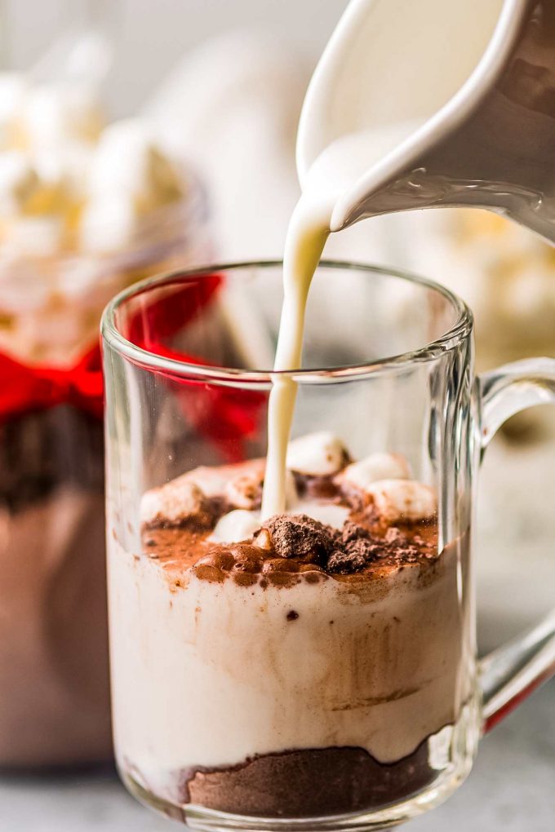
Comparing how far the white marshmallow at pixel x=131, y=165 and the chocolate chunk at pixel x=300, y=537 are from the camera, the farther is the white marshmallow.
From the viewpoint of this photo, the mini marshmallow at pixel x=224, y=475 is 38.5 cm away.
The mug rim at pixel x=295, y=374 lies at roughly 34.9 cm from the camera.
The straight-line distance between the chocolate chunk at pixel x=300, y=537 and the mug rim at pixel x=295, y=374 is 3.3 cm.
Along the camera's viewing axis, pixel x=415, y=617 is 36.5 cm out.
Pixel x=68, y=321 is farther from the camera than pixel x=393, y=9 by 8.5 cm.
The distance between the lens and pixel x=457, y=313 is 37.7 cm.
